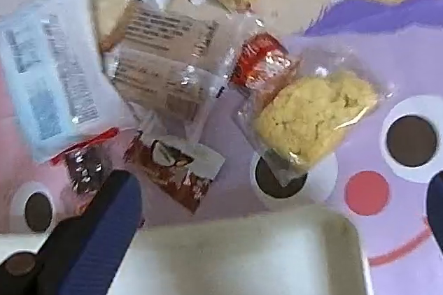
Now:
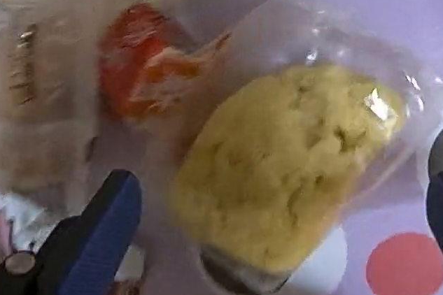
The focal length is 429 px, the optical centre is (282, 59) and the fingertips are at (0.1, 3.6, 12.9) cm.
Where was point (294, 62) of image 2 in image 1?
[329, 73]
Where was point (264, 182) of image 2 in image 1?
[307, 113]
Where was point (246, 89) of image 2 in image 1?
[305, 78]
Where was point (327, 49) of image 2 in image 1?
[346, 70]
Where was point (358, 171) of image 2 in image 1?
[350, 118]
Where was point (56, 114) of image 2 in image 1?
[211, 68]
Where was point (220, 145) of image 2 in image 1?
[290, 94]
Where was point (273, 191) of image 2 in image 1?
[310, 118]
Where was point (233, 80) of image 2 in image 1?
[300, 74]
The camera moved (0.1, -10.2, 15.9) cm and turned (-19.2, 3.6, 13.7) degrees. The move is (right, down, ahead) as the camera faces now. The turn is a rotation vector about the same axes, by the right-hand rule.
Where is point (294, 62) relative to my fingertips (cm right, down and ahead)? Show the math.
Same point in image 1: (329, 73)
Lens distortion: small
With the camera's turn undone = (329, 73) rotated by (19.2, -3.6, -13.7) degrees = (288, -82)
Parallax in y = -82 - 62 = -144 px
Pixels from centre = -82 - 59 = -141 px
Depth = (focal length * move down - pixels from centre * move ahead) / parallax = (429 * (-10.2) - (-141) * 15.9) / (-144) = (-4375.8 - (-2241.9)) / (-144) = -2133.9 / (-144) = 14.8 cm
Right of the camera = (x - centre x) * depth / focal length = (294 - 282) * 14.8 / 429 = 0.4 cm
Down from the camera = (y - centre y) * depth / focal length = (62 - 59) * 14.8 / 429 = 0.1 cm
From the fingertips = (right, down, depth) - fingertips = (0.4, 0.1, 14.8) - (0.1, 3.6, 12.9) = (0.3, -3.5, 1.9) cm
Is that point where the fingertips would close? no
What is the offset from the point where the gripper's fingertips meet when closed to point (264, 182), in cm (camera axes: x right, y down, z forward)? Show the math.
Same point in image 1: (307, 113)
Lens distortion: small
With the camera's turn undone = (307, 113) rotated by (19.2, -3.6, -13.7) degrees = (275, -35)
Parallax in y = -35 - 182 = -217 px
Pixels from centre = -35 - 59 = -94 px
Depth = (focal length * move down - pixels from centre * move ahead) / parallax = (429 * (-10.2) - (-94) * 15.9) / (-217) = (-4375.8 - (-1494.6)) / (-217) = -2881.2 / (-217) = 13.3 cm
Right of the camera = (x - centre x) * depth / focal length = (264 - 282) * 13.3 / 429 = -0.6 cm
Down from the camera = (y - centre y) * depth / focal length = (182 - 59) * 13.3 / 429 = 3.8 cm
From the fingertips = (right, down, depth) - fingertips = (-0.6, 3.8, 13.3) - (0.1, 3.6, 12.9) = (-0.7, 0.2, 0.4) cm
Is that point where the fingertips would close? yes
